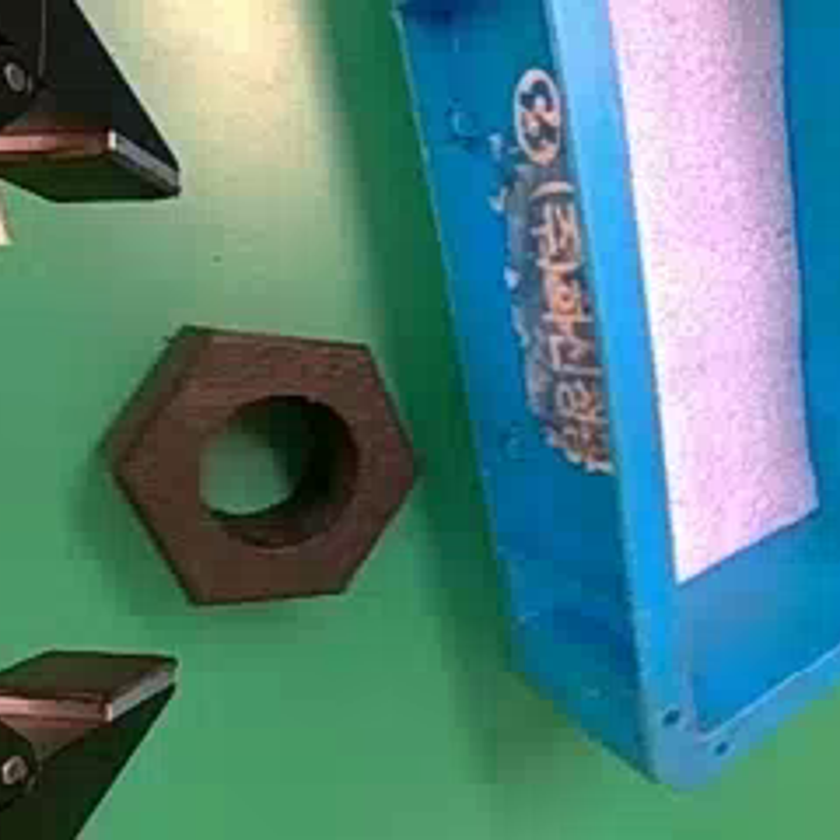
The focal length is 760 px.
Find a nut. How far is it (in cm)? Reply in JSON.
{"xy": [285, 551], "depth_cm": 24.6}
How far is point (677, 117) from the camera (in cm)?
35.3
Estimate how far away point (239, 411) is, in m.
0.280
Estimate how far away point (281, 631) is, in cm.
30.1
